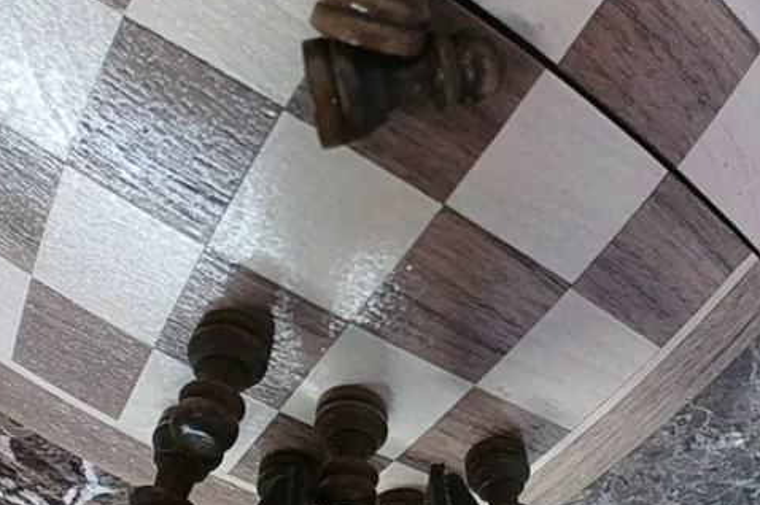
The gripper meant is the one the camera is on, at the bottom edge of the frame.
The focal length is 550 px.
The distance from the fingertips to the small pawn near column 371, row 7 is eight centimetres.
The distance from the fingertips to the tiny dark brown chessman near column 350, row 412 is two centimetres.
